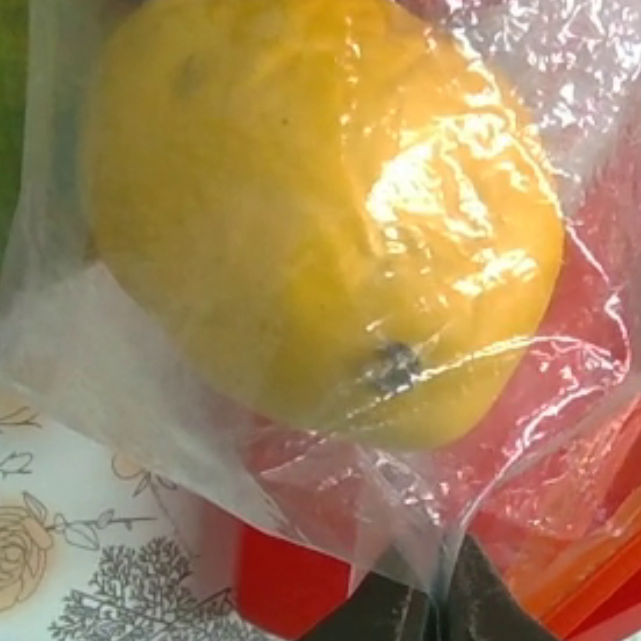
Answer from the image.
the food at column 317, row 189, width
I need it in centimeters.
6.2
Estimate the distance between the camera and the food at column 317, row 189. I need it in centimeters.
10.2
